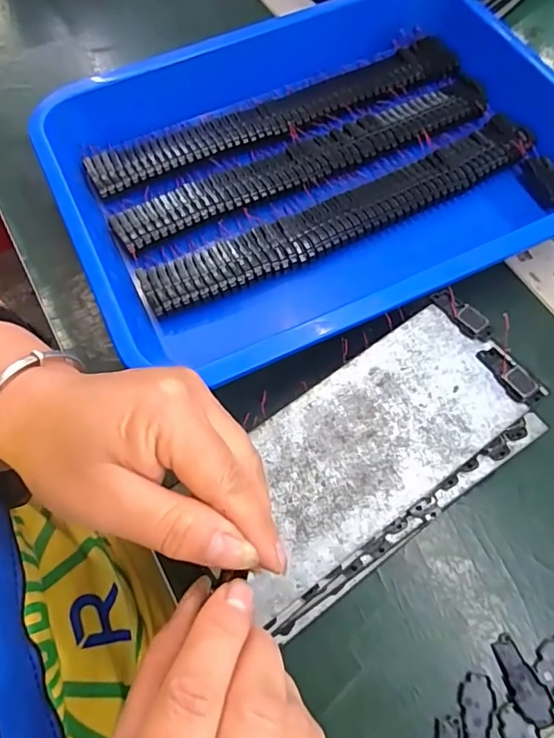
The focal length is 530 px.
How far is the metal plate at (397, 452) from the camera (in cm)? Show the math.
Edges: (256, 618), (539, 386)
Real size ≈ 19.2 cm
Size in the image = sqrt((539 - 256)^2 + (618 - 386)^2) = 366 px
Depth = focal length * real size / size in the image = 530 * 19.2 / 366 = 27.8 cm
